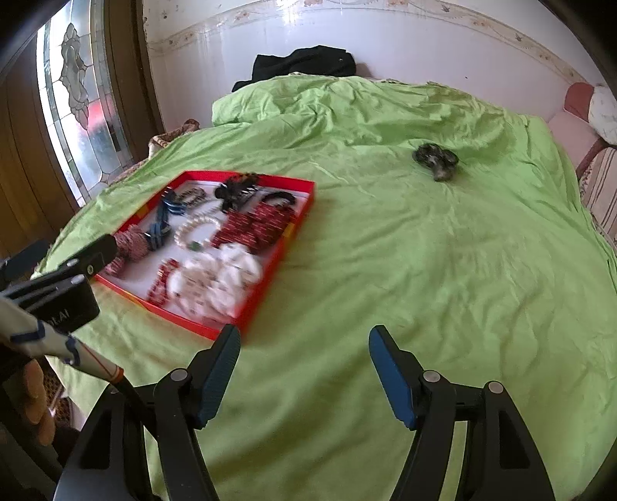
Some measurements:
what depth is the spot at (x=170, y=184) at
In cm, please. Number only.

36.5

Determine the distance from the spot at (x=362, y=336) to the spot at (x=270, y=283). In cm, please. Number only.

10.7

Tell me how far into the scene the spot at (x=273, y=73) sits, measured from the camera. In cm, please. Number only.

55.4

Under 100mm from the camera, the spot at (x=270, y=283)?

no

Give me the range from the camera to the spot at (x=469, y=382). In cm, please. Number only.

15.2

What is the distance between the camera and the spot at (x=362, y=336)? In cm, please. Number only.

19.6

